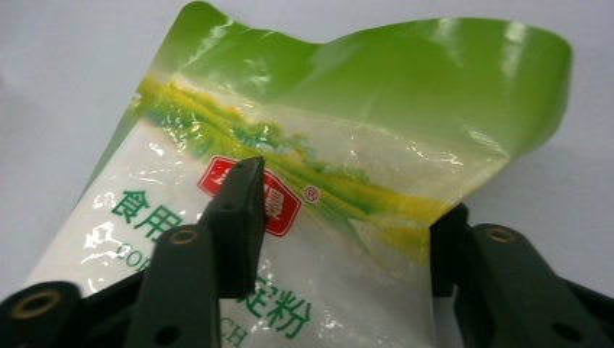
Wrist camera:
In this photo, of the point at 225,226 and the point at 90,151, the one closer to the camera is the point at 225,226.
The distance between the lens and the point at 187,64 is 144 mm.
From the lens, the point at 587,245 is about 92 mm away.
Of the point at 287,213 and the point at 89,32, the one in front from the camera's view is the point at 287,213.
The distance separating the point at 587,245 and the point at 90,151 is roughly 206 mm.
The estimated depth of the point at 235,176 from the camera is 87 mm.
